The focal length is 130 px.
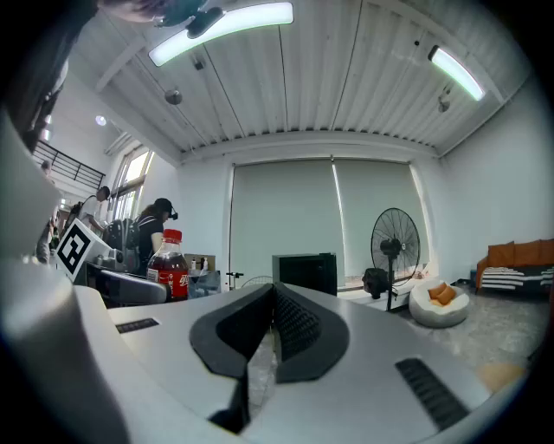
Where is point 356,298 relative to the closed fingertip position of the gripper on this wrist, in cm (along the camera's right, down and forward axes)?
(101.1, 97.3, 127.0)

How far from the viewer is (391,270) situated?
1.062 metres

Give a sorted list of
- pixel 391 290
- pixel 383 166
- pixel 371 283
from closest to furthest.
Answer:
pixel 391 290
pixel 371 283
pixel 383 166

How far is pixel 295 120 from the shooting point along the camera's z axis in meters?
1.713

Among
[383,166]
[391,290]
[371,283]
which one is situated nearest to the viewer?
[391,290]

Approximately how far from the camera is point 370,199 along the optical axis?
187.3 cm

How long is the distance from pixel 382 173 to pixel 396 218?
1382mm

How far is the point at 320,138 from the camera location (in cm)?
185.6

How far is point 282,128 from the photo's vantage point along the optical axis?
1.889 m

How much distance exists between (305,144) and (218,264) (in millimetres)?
2324

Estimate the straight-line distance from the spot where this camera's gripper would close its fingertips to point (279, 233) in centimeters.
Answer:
181.9

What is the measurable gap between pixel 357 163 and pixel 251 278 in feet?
8.585

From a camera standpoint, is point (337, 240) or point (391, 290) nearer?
point (391, 290)

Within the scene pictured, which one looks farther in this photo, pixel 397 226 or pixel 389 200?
pixel 389 200

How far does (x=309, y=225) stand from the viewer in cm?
189.4

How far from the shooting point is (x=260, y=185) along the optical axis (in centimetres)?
210.7

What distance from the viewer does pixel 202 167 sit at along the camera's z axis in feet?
6.897

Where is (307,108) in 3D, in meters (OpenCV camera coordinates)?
(0.415, -1.546, 1.486)

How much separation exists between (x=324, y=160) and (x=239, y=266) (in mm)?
2233

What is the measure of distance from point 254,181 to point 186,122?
1487 mm

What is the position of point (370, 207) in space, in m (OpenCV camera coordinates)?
(1.500, -0.183, 1.845)

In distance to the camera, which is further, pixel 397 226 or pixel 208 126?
pixel 208 126

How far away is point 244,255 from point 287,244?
0.676m

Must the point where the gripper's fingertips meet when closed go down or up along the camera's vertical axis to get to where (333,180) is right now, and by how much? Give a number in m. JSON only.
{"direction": "up", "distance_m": 0.678}

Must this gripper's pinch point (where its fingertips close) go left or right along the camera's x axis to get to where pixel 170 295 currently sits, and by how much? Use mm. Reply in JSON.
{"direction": "left", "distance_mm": 123}

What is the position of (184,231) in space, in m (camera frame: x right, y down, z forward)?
(-1.541, 0.214, 1.879)

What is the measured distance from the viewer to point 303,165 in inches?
82.77
